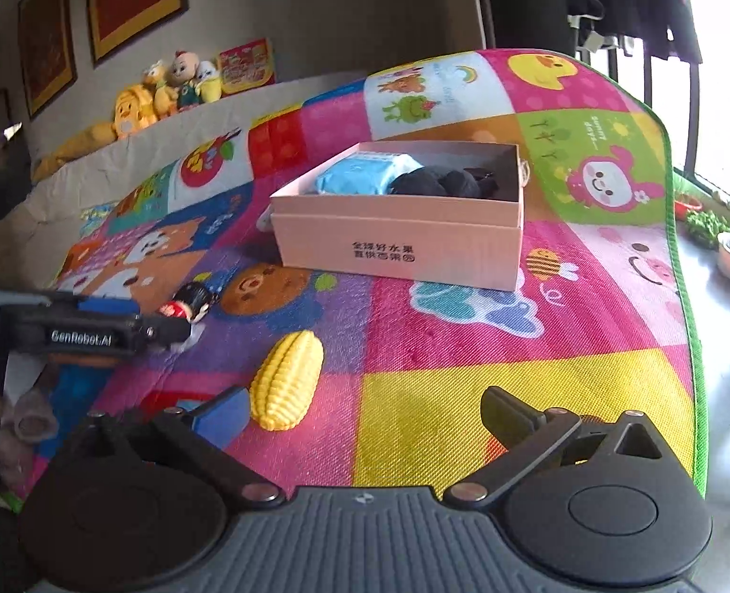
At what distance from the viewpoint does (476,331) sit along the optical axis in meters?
0.22

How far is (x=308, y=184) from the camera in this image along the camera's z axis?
12.82 inches

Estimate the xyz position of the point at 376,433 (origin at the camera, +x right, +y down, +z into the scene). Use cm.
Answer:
(0.6, 6.8, 16.7)

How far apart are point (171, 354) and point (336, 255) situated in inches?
6.06

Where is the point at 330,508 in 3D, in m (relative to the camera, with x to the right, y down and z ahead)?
(-0.006, 0.036, 0.052)

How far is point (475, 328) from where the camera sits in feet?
0.72

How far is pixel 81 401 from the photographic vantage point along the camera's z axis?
20.1 centimetres

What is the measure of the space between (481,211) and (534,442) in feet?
0.59

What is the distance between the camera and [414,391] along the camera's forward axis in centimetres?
18.7

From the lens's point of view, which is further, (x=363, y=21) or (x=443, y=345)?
(x=363, y=21)

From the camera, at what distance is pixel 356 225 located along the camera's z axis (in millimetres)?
263

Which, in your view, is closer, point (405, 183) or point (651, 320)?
point (651, 320)

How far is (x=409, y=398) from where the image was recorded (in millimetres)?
183

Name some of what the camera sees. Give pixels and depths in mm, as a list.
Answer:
- yellow toy corn [288, 381]: 168 mm
- pink cardboard box [397, 243]: 258 mm
- colourful play mat [454, 364]: 198 mm
- light blue packet [367, 174]: 292 mm

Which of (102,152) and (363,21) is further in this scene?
(102,152)

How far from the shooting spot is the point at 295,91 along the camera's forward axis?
1.03 m

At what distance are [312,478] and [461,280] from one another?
6.85 inches
